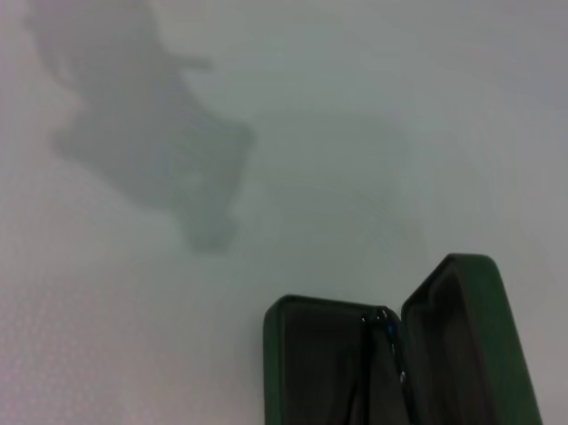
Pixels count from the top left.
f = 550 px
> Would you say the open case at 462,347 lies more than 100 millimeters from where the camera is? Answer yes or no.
yes
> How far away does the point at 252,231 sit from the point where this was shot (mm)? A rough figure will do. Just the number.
218
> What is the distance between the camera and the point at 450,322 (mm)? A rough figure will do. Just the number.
175
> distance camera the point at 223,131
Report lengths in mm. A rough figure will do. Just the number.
236
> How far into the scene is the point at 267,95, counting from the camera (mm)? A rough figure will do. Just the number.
259
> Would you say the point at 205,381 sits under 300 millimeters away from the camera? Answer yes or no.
yes
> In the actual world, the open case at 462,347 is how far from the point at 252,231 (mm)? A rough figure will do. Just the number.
90
